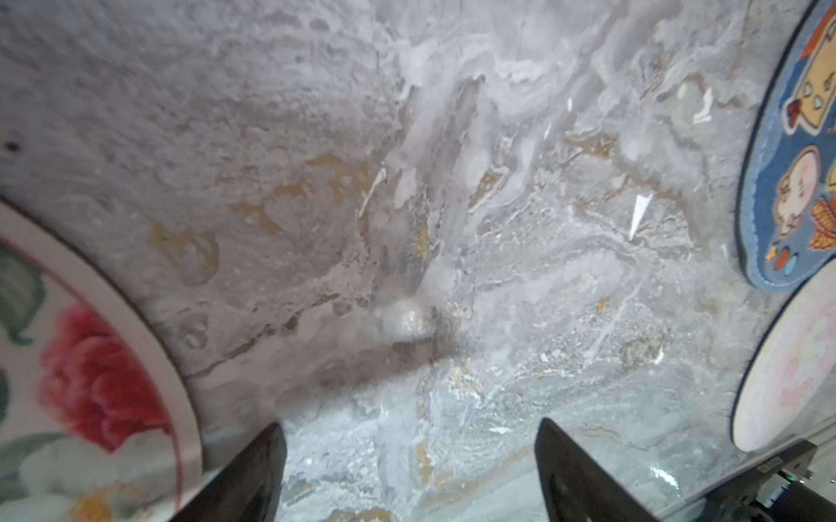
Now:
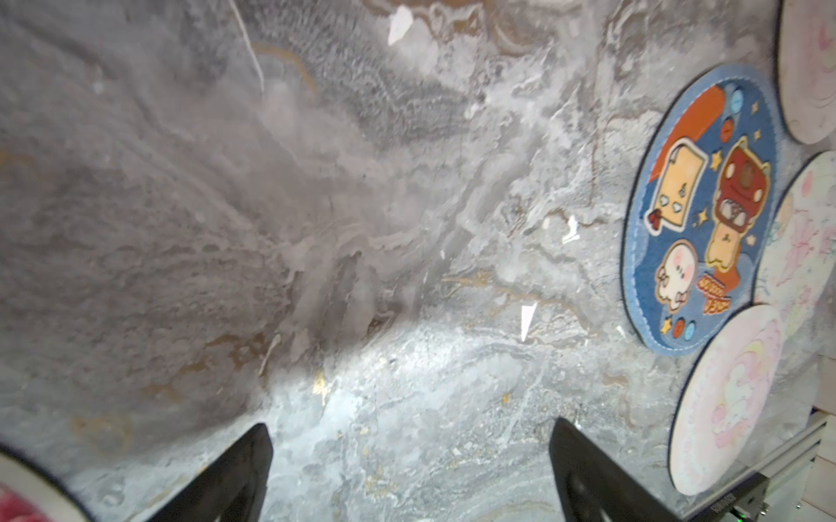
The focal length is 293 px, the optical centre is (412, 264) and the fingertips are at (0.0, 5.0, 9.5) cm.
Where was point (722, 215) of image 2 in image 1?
out of view
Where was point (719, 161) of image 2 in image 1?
out of view
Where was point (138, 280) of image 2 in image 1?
[234, 51]
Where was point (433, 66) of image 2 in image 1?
out of view
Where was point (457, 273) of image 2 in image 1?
[580, 134]
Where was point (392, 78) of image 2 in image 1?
out of view
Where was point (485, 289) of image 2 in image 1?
[605, 163]
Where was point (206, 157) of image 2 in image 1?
out of view
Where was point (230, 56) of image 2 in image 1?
out of view
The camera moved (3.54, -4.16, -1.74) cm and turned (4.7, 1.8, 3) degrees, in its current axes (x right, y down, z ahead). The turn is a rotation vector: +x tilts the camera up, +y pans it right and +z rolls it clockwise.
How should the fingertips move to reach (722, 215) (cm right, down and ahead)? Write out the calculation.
In image 1: out of view, so can't triangulate
Estimated depth: about 20.4 cm
Right of the camera: about 21.7 cm
Down from the camera: about -3.2 cm
Offset = (right, down, depth) - fingertips = (21.7, -3.2, 20.4) - (0.0, 5.0, 9.5) = (21.7, -8.2, 10.9) cm
Is that point where the fingertips would close? no
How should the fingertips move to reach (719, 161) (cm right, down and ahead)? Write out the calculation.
In image 1: out of view, so can't triangulate
Estimated depth: about 18.8 cm
Right of the camera: about 19.8 cm
Down from the camera: about -6.2 cm
Offset = (right, down, depth) - fingertips = (19.8, -6.2, 18.8) - (0.0, 5.0, 9.5) = (19.8, -11.2, 9.3) cm
Is that point where the fingertips would close? no
